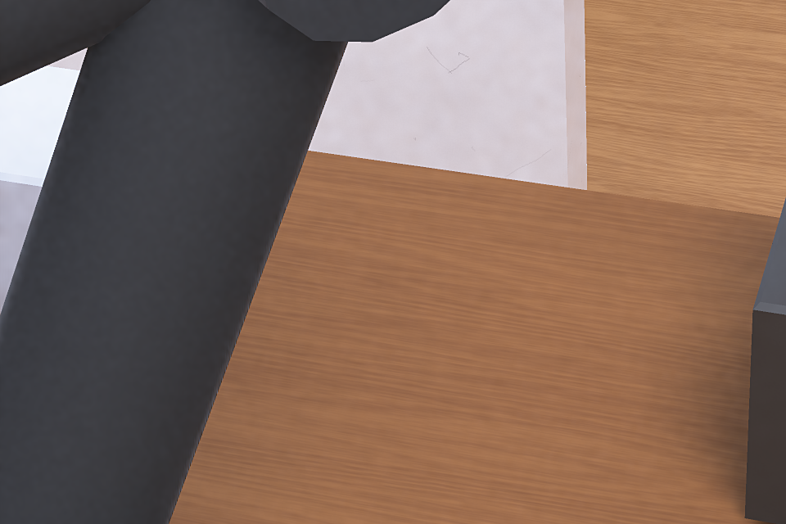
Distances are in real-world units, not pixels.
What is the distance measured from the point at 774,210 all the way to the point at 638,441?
1170mm

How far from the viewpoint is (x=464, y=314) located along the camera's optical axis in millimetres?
1027

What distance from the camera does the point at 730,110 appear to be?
7.258ft

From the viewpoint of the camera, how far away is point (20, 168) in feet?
3.184

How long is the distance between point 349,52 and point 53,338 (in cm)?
105.8

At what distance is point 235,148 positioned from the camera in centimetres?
64.8

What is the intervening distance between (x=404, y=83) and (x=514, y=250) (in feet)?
2.235

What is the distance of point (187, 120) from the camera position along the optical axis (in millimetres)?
643

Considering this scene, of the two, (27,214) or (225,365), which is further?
(27,214)

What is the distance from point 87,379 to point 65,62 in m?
1.141

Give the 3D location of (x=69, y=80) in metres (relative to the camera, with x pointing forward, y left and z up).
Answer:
(1.007, 0.119, 0.066)

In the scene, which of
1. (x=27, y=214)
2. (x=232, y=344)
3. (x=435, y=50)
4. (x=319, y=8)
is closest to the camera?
(x=319, y=8)

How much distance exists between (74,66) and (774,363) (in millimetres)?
979

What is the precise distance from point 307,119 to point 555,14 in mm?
1008

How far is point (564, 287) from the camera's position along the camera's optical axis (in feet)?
3.394

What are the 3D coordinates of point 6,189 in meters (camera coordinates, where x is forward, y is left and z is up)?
(0.972, 0.137, 0.026)

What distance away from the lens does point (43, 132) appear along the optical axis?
98.5 centimetres

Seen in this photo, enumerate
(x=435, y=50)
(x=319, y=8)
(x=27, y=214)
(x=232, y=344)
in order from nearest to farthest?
1. (x=319, y=8)
2. (x=232, y=344)
3. (x=27, y=214)
4. (x=435, y=50)

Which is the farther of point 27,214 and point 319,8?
point 27,214

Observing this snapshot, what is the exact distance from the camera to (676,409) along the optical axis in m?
0.983

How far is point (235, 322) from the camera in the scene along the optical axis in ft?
2.243

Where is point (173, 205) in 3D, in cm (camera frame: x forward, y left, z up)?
(65.3, 5.2, 1.3)
